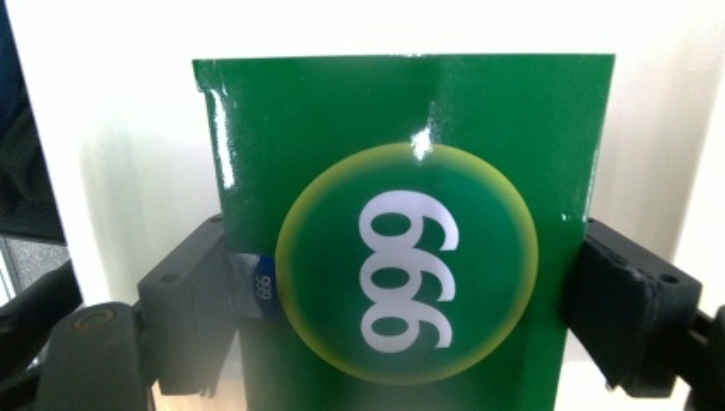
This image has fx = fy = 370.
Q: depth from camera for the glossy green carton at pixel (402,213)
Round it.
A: Roughly 3 inches from the viewpoint.
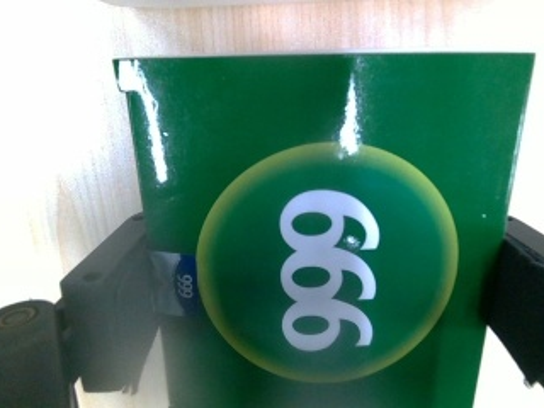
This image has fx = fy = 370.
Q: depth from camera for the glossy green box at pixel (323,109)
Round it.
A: Roughly 3 inches from the viewpoint.
